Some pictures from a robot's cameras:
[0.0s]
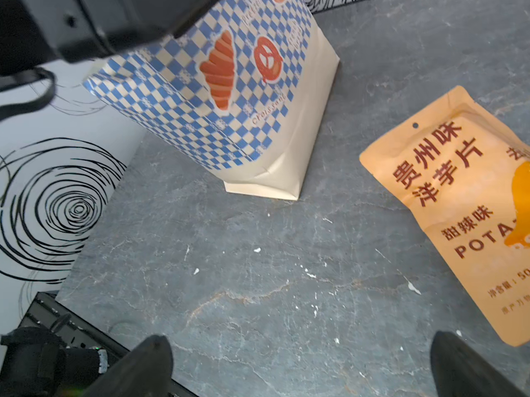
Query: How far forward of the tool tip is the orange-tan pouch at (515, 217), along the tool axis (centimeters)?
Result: 16.1
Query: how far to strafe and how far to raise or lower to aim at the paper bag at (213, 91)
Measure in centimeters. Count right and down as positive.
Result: [-8.8, -4.0]
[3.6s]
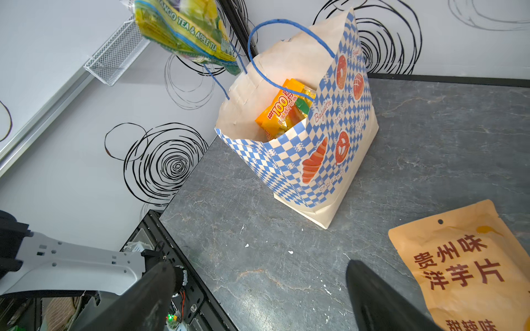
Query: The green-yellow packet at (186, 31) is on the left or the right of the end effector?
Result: left
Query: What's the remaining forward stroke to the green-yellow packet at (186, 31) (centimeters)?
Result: 14.2
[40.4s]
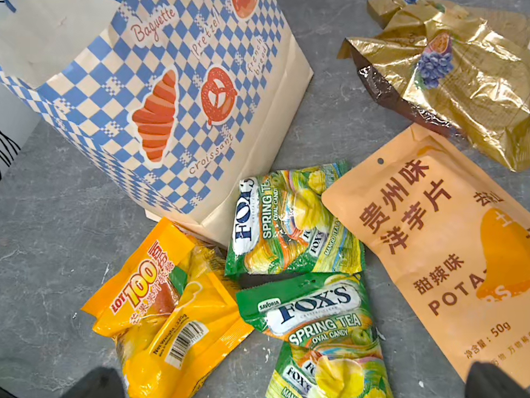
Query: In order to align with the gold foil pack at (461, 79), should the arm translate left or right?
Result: right
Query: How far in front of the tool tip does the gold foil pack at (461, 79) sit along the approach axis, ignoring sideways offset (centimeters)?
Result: 35.6
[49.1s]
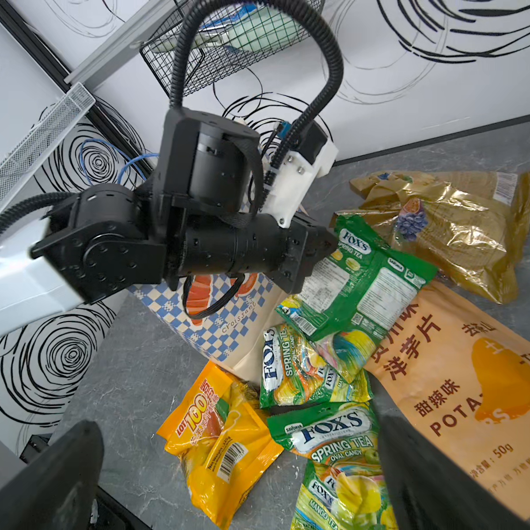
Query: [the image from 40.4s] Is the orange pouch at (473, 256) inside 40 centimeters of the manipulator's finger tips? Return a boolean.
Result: True
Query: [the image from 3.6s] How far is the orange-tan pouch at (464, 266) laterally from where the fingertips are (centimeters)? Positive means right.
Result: 31.4
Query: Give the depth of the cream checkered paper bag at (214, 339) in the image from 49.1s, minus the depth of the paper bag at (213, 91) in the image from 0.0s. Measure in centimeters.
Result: 10.1
